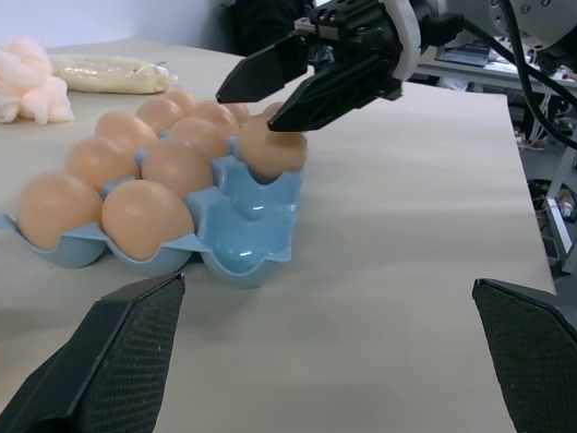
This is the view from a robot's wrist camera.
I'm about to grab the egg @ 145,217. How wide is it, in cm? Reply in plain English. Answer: A grasp on the egg @ 145,217 requires a jaw opening of about 3.6 cm.
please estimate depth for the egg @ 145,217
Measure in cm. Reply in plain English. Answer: In this image, the depth of the egg @ 145,217 is roughly 19.6 cm.
